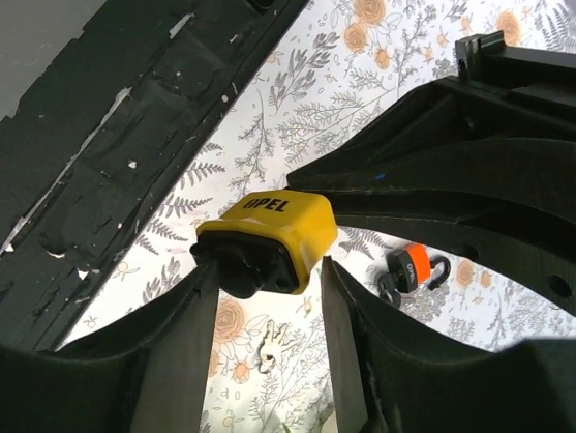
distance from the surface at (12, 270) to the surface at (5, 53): 16 centimetres.
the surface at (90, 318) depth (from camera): 33 centimetres.
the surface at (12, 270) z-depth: 30 centimetres.
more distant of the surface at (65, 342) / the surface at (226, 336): The surface at (226, 336).
